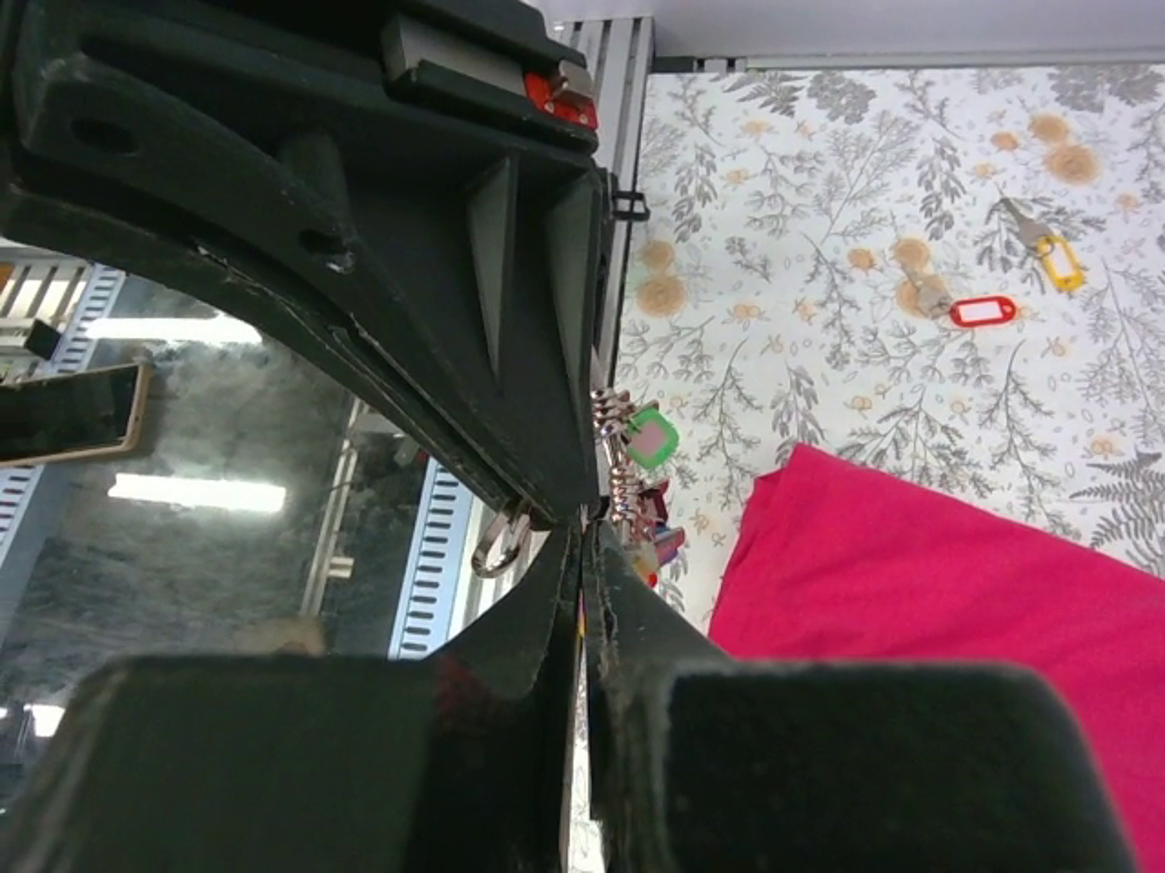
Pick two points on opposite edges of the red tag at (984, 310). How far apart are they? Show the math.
Actual size ≈ 4.9 cm
Endpoints: (950, 315), (1015, 307)
Size in pixels = sqrt((1015 - 950)^2 + (315 - 307)^2) = 65 px
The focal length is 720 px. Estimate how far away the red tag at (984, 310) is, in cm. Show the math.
Distance from the camera = focal length * actual size / size in pixels = 720 * 4.9 / 65 = 54.3 cm
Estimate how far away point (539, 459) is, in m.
0.151
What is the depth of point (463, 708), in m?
0.034
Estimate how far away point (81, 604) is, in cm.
53.8
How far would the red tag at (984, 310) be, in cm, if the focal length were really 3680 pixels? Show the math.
Distance from the camera = focal length * actual size / size in pixels = 3680 * 4.9 / 65 = 277.4 cm
